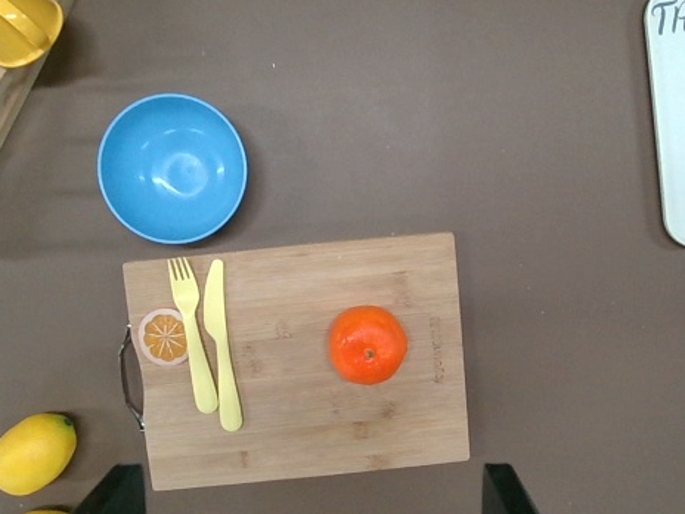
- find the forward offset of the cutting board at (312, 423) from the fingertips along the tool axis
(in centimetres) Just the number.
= 40.7
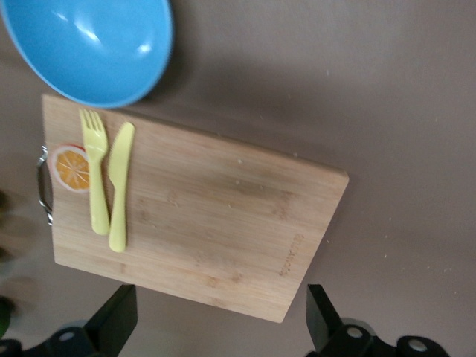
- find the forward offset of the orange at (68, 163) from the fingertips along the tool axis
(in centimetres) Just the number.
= 16.4
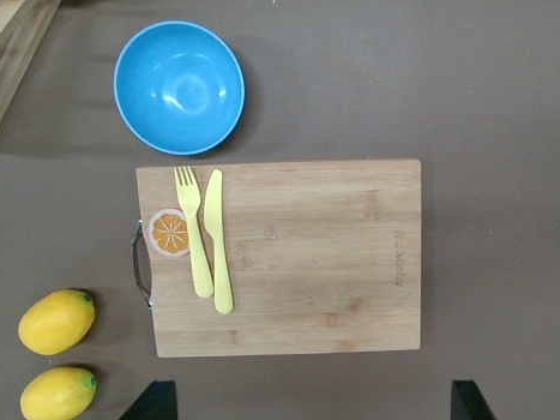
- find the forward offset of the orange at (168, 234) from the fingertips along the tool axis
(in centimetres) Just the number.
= 38.3
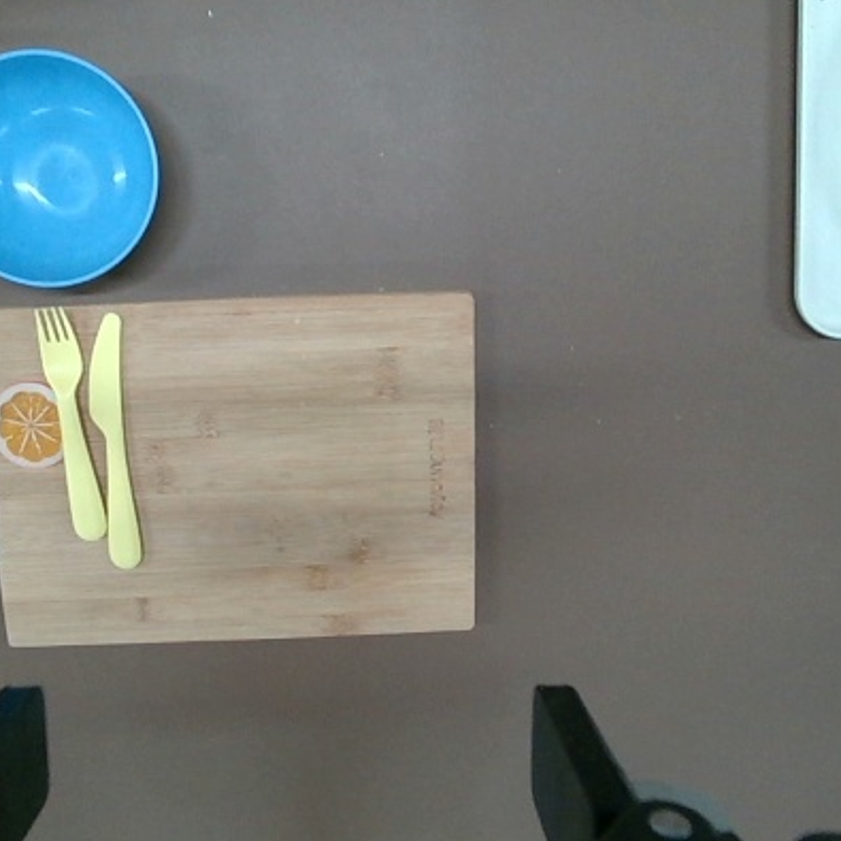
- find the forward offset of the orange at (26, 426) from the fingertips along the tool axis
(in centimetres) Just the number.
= 38.2
